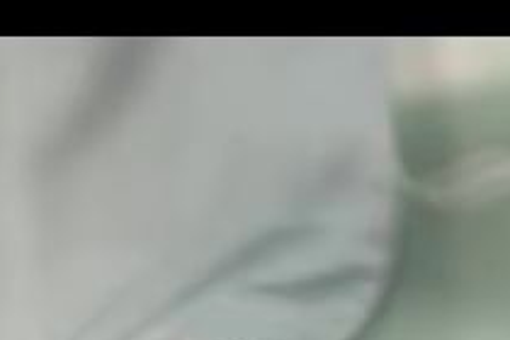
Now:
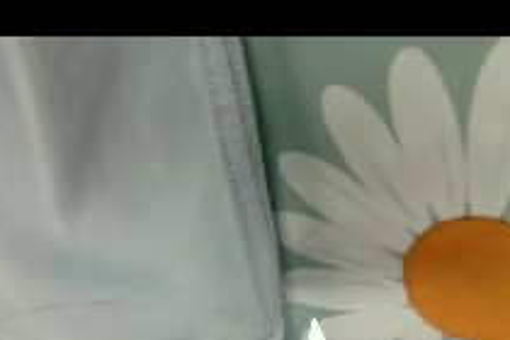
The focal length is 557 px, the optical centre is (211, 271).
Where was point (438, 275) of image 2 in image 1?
out of view
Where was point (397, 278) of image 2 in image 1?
out of view
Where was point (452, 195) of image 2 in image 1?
out of view
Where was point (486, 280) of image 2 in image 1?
out of view
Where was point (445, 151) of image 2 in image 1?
out of view
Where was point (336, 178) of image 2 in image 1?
out of view
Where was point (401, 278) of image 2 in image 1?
out of view
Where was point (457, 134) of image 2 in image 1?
out of view
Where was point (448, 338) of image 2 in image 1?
out of view
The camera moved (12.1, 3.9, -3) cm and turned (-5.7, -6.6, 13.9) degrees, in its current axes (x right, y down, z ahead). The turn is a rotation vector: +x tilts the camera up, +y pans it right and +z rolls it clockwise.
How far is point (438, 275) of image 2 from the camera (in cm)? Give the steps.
Match in image 1: out of view, so can't triangulate
Depth by eye ≈ 15.0 cm
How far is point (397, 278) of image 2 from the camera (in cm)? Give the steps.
Match in image 1: out of view, so can't triangulate
Depth by eye ≈ 15.7 cm
